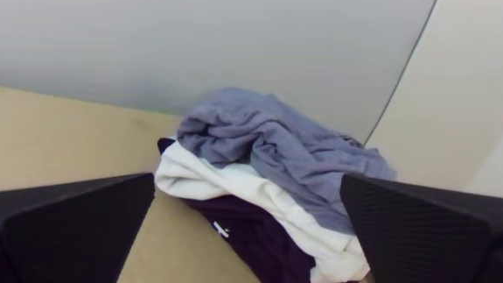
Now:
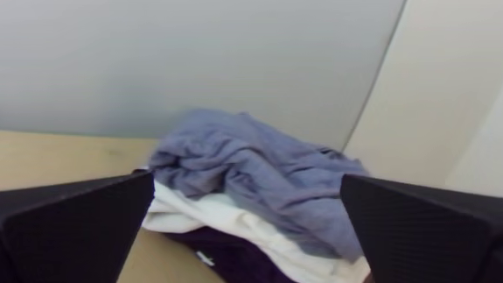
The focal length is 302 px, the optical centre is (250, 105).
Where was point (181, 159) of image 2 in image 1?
[210, 126]
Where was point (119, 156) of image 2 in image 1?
[145, 127]
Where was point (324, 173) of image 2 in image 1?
[345, 155]
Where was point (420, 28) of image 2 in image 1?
[445, 36]
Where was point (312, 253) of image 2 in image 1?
[328, 227]
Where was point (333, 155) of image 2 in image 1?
[353, 143]
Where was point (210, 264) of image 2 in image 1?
[225, 235]
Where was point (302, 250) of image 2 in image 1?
[318, 223]
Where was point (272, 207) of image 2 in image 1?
[294, 176]
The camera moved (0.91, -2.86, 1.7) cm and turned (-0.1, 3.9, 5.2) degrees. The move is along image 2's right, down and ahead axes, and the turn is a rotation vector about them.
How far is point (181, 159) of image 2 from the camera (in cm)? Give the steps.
Match in image 1: (210, 126)
Lens distortion: small
Without the rotation = (210, 126) rotated by (0.1, -3.9, -5.2) degrees = (191, 130)
Shift in y = 130 − 159 = -29 px
Pixels from centre = 130 − 105 = 25 px
Depth = (focal length × move down − pixels from centre × move ahead) / shift = (302 × (-2.86) − 25 × 1.7) / (-29) = (-863.72 − 42.5) / (-29) = -906.22 / (-29) = 31.2 cm
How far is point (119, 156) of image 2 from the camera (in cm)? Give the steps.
Match in image 1: (145, 127)
Lens distortion: too large to triangulate
Depth ≈ 45.7 cm
